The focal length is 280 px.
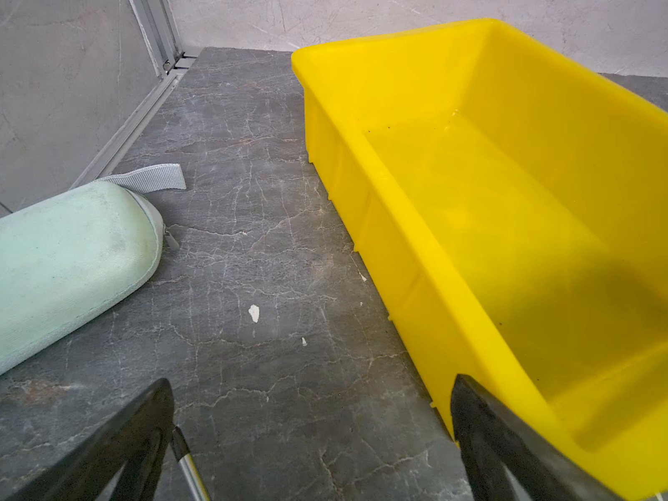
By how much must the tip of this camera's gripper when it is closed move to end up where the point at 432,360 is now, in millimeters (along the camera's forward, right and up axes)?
(35, 51, 2)

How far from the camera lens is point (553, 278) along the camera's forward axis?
18.8cm

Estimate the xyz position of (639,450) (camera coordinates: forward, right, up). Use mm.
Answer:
(78, 76, -47)

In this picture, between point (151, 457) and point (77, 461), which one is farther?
point (151, 457)

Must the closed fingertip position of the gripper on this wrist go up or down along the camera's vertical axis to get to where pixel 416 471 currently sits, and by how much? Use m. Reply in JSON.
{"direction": "down", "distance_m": 0.046}

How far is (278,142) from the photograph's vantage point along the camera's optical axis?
0.252 metres

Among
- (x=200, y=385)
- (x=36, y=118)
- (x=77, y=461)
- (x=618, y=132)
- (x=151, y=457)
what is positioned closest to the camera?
(x=77, y=461)

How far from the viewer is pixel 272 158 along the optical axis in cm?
24.0

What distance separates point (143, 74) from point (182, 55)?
0.205 feet

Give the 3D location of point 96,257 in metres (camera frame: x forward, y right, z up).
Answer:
(0.138, -0.125, -0.004)

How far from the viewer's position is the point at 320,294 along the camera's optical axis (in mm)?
176

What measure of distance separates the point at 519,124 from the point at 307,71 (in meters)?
0.169

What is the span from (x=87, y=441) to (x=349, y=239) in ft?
0.522

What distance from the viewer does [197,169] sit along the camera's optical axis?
0.228 meters

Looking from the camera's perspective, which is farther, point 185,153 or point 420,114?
point 420,114

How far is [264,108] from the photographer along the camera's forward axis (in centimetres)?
28.1

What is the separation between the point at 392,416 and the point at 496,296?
0.092 m

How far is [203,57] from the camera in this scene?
1.101ft

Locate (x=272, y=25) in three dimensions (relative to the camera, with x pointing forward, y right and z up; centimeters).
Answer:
(34.6, -7.9, 26.9)

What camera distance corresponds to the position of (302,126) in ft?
0.871

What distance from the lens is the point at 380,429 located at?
142 millimetres

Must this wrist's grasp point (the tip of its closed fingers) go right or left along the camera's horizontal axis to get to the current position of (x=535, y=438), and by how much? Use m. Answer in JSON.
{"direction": "right", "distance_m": 0.052}

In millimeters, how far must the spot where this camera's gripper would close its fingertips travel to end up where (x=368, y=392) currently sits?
64

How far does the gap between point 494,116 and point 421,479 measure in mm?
249

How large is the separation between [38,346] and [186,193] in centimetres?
12.4

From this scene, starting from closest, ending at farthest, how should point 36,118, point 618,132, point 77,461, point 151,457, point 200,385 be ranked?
point 77,461 < point 151,457 < point 200,385 < point 618,132 < point 36,118

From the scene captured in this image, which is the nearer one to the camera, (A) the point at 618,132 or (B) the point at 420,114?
(A) the point at 618,132
